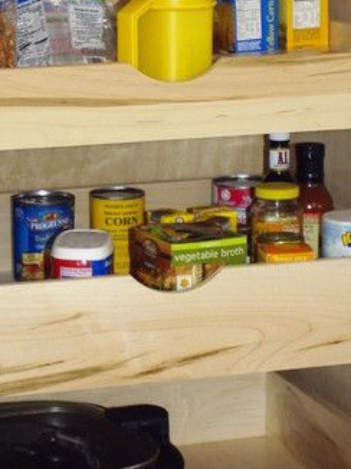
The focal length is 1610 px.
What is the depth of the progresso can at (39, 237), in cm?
192.9
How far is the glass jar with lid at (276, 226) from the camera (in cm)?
193.8
